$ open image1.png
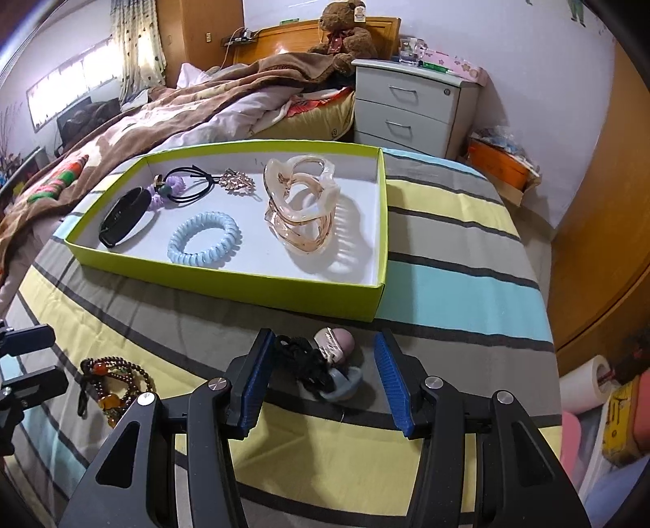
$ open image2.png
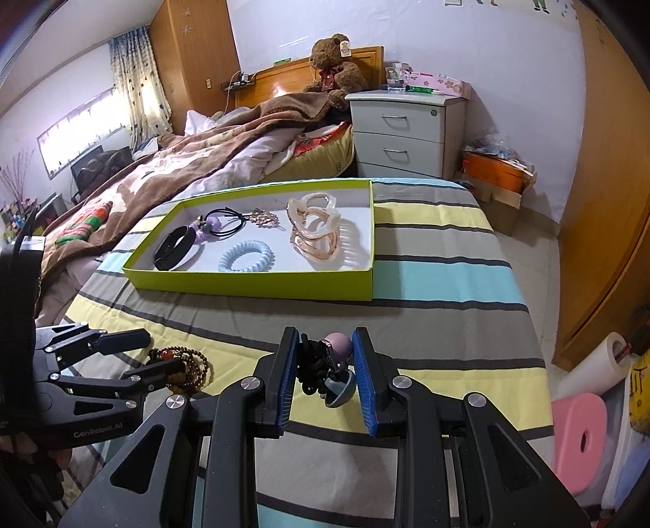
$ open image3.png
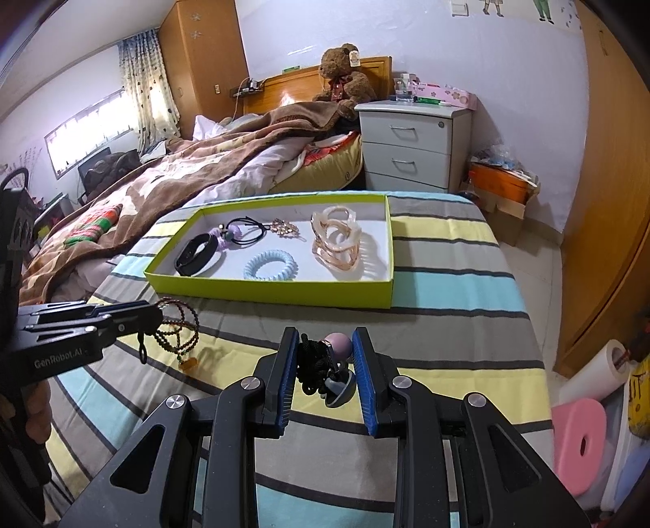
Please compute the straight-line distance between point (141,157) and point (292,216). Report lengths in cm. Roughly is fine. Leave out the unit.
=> 259
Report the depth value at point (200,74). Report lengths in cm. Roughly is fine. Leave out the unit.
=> 141
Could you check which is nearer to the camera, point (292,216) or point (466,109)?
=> point (292,216)
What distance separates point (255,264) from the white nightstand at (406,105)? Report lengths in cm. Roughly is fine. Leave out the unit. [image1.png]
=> 83
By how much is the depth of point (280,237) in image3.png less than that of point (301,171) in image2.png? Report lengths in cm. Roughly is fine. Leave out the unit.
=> 56
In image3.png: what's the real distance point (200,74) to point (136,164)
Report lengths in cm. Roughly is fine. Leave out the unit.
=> 105
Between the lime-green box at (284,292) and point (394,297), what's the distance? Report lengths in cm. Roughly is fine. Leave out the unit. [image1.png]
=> 6
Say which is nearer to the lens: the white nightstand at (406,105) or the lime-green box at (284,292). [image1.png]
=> lime-green box
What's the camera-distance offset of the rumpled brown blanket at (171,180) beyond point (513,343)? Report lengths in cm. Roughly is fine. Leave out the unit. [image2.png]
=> 54
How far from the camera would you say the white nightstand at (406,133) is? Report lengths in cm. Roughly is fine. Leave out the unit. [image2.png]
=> 78
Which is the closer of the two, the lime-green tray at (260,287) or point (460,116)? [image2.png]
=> lime-green tray at (260,287)
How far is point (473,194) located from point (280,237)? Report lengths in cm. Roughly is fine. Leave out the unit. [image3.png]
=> 93
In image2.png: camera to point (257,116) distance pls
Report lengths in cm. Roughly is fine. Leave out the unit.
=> 110
